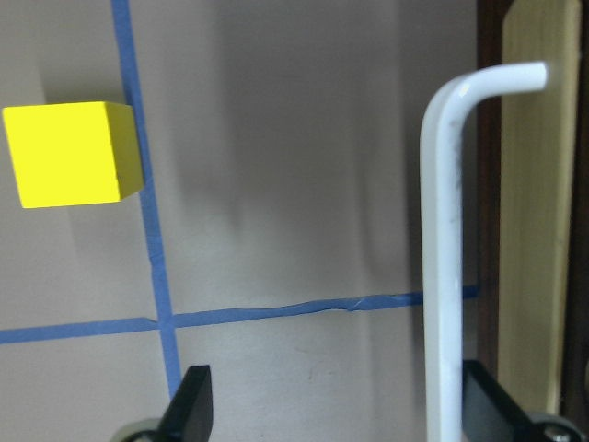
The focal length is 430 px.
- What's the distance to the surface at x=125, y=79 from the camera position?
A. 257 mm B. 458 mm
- A
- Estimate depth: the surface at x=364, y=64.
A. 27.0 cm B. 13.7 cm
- A
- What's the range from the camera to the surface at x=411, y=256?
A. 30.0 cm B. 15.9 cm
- A
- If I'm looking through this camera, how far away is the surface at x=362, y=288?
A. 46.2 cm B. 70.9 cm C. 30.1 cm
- C
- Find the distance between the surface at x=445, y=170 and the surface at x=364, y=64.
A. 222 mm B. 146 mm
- B
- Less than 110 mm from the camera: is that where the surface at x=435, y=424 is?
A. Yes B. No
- B
